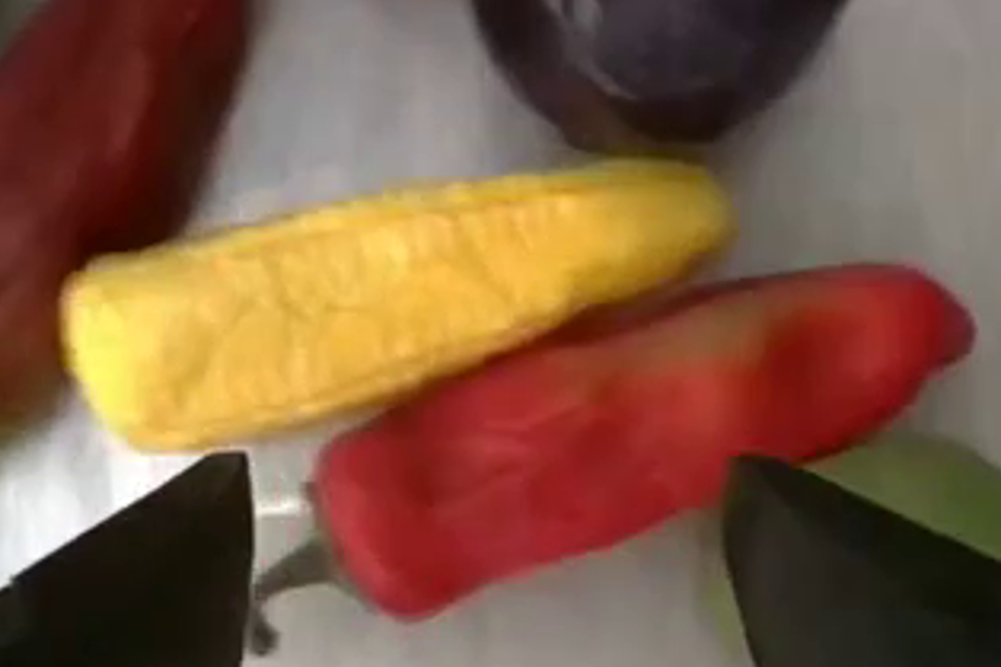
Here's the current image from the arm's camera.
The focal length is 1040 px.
For the long red pepper @ column 639, row 426 to get to the yellow pepper @ column 384, row 307, it must be dragged across the image to the left.
the on-screen vertical direction for getting the long red pepper @ column 639, row 426 to the yellow pepper @ column 384, row 307 is up
